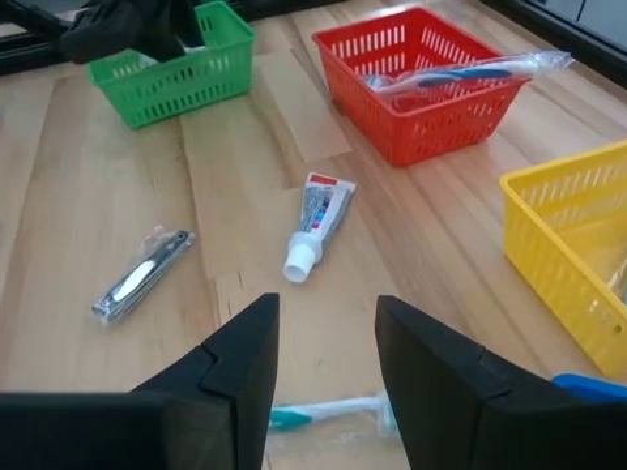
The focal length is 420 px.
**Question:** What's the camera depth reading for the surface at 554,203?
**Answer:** 25.6 cm

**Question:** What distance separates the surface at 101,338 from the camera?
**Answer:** 24.8 cm

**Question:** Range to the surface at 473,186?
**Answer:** 31.5 cm

